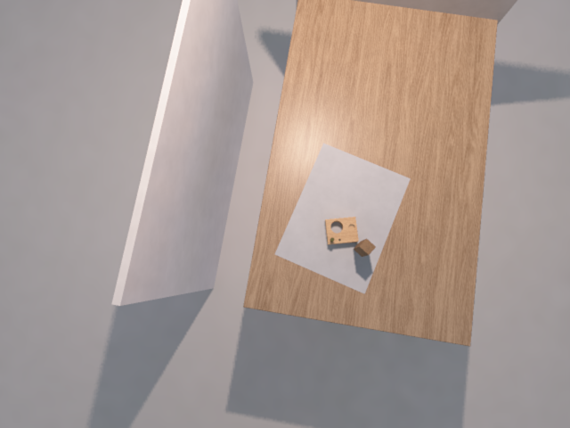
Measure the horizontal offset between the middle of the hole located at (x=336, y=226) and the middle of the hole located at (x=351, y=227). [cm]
4.6
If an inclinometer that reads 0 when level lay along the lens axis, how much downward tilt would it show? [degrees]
81
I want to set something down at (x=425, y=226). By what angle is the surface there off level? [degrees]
0
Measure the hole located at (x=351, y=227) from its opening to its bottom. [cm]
0.6
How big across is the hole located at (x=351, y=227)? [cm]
2.2
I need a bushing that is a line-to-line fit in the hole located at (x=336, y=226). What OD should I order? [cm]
3.9
